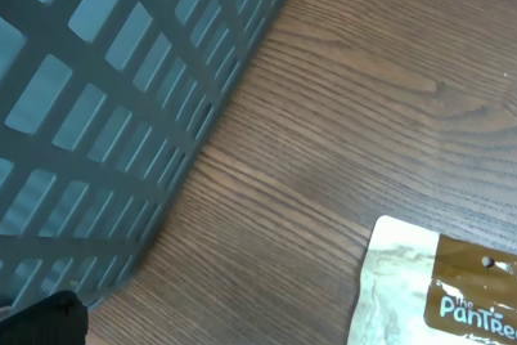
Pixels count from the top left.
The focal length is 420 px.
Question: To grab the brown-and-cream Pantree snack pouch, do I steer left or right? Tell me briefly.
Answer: From what I can see, right.

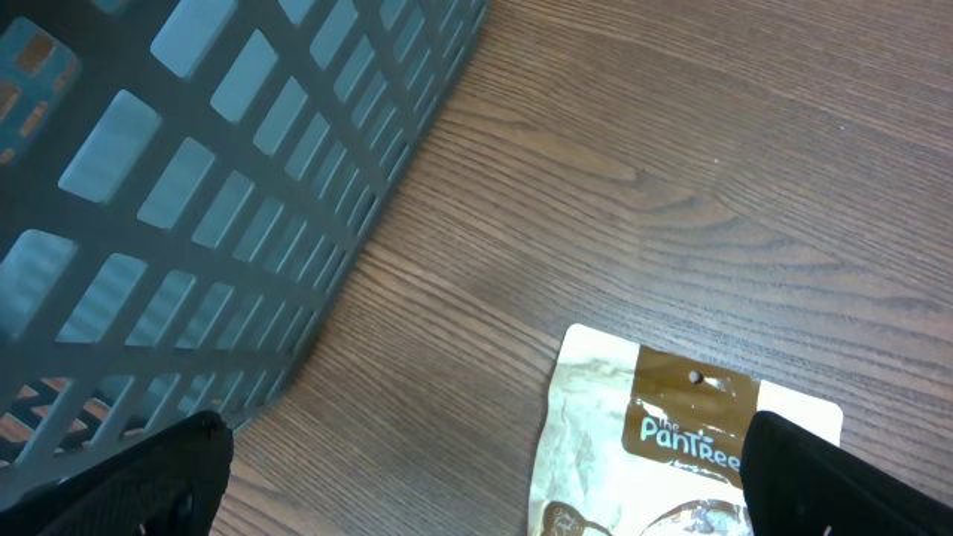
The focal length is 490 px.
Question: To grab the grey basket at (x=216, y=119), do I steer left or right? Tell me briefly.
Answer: From what I can see, left.

